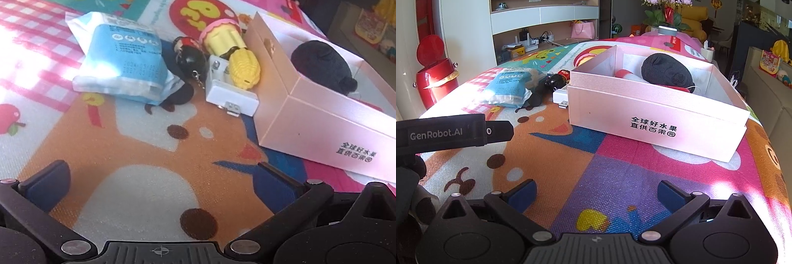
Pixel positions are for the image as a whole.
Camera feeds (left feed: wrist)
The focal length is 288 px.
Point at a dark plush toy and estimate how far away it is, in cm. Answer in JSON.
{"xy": [323, 66], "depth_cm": 30.4}
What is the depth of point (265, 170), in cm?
11.9
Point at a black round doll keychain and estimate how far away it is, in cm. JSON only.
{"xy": [190, 60], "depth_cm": 28.0}
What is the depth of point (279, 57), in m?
0.235
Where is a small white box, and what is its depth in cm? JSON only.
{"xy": [231, 89], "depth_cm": 25.2}
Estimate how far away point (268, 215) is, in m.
0.169
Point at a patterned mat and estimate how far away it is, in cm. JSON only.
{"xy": [121, 171], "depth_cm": 17.2}
